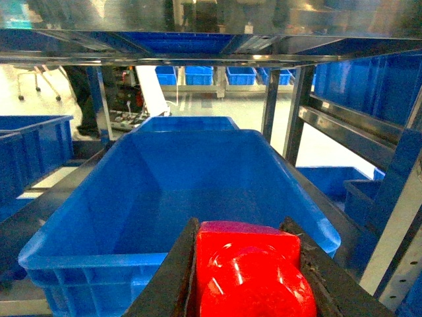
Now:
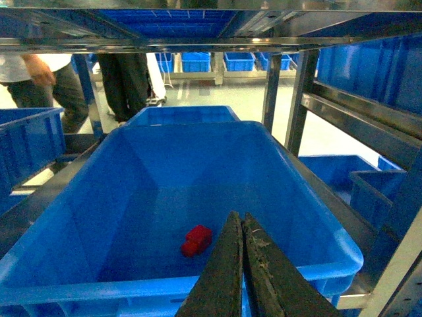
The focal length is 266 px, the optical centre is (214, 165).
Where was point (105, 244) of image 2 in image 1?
[113, 237]
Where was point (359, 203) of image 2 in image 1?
[352, 209]
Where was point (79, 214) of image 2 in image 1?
[93, 205]
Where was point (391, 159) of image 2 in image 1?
[379, 166]
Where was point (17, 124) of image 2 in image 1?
[32, 129]
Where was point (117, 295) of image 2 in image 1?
[132, 263]
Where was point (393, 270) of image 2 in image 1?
[376, 263]
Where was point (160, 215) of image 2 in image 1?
[163, 215]
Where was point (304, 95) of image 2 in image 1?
[301, 108]
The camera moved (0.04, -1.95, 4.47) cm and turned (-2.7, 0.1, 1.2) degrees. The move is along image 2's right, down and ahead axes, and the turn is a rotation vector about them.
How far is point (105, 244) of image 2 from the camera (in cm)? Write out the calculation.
Same point in image 1: (113, 237)
Lens distortion: small
Corrected for the turn = (113, 237) rotated by (2.7, -0.1, -1.2) degrees = (115, 226)
Parallax in y = 226 - 244 = -18 px
Pixels from centre = 226 - 165 = 61 px
Depth = (focal length * move down - pixels from centre * move ahead) / parallax = (266 * (-1.95) - 61 * 4.47) / (-18) = (-518.7 - 272.67) / (-18) = -791.37 / (-18) = 44.0 cm
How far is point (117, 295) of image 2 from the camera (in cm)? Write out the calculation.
Same point in image 1: (132, 263)
Lens distortion: small
Corrected for the turn = (132, 263) rotated by (2.7, -0.1, -1.2) degrees = (135, 251)
Parallax in y = 251 - 295 = -44 px
Pixels from centre = 251 - 165 = 86 px
Depth = (focal length * move down - pixels from centre * move ahead) / parallax = (266 * (-1.95) - 86 * 4.47) / (-44) = (-518.7 - 384.42) / (-44) = -903.12 / (-44) = 20.5 cm
